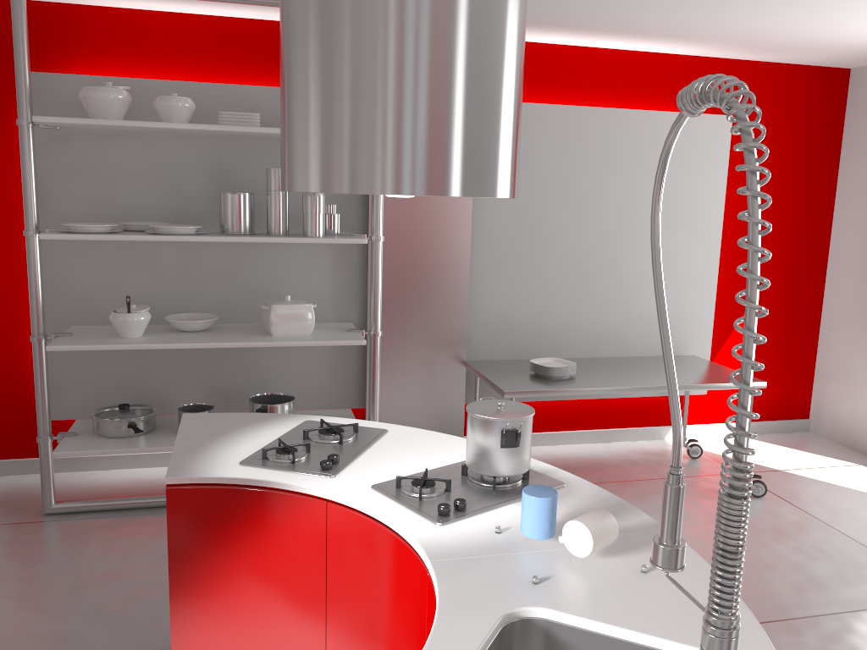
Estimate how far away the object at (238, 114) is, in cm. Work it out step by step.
Edges: (217, 113), (260, 115)
Physical size: about 21.0 cm
Size in the image = sqrt((260 - 217)^2 + (115 - 113)^2) = 43 px
Focal length: about 750 px
Distance from the camera = focal length * physical size / size in the image = 750 * 21.0 / 43 = 366.3 cm
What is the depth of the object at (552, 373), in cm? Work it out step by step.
Edges: (530, 369), (575, 373)
Physical size: about 25.7 cm
Size in the image = sqrt((575 - 530)^2 + (373 - 369)^2) = 45 px
Distance from the camera = focal length * physical size / size in the image = 750 * 25.7 / 45 = 428.3 cm
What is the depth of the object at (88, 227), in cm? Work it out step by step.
Edges: (63, 227), (121, 227)
Physical size: about 27.0 cm
Size in the image = 121 - 63 = 58 px
Distance from the camera = focal length * physical size / size in the image = 750 * 27.0 / 58 = 349.1 cm
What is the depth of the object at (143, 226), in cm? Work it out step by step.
Edges: (119, 223), (160, 223)
Physical size: about 20.9 cm
Size in the image = 160 - 119 = 41 px
Distance from the camera = focal length * physical size / size in the image = 750 * 20.9 / 41 = 382.3 cm
